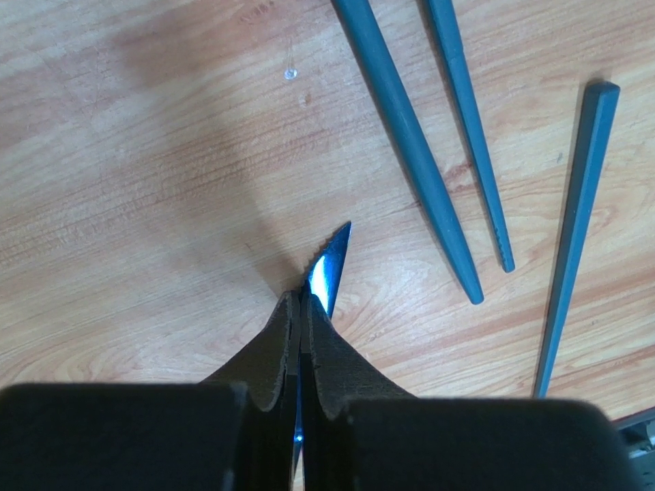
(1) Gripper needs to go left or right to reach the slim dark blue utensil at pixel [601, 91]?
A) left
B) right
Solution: B
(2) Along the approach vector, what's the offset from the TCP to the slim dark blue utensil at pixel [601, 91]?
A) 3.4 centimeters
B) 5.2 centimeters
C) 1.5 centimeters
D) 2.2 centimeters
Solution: A
